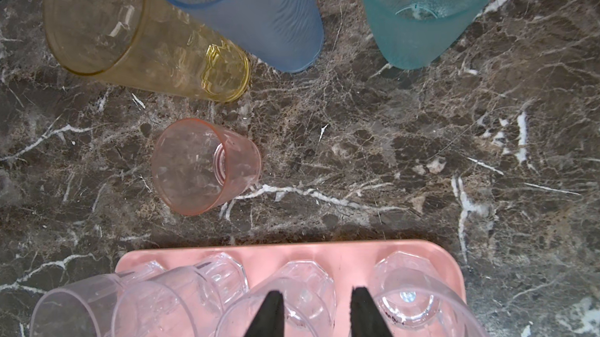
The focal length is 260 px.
Q1. Is the blue tumbler at (241, 0) right of the gripper or left of it?
a) left
b) right
A1. a) left

Q2. Checking: how far is the salmon-pink tray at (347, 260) from my camera right now?
a) 25.2 centimetres
b) 50.0 centimetres
A2. a) 25.2 centimetres

Q3. How far sideways must you move the gripper to be aligned with the salmon-pink tray?
a) 3.1 centimetres right
b) 3.1 centimetres left
A3. a) 3.1 centimetres right

Q4. What's the forward offset of the blue tumbler at (241, 0) from the fingertips along the tool axis?
a) 5.4 centimetres
b) 3.1 centimetres
c) 16.2 centimetres
d) 9.4 centimetres
A4. d) 9.4 centimetres

Q5. Is it an upward or downward move in the gripper's image to point at the blue tumbler at (241, 0)?
a) up
b) down
A5. a) up

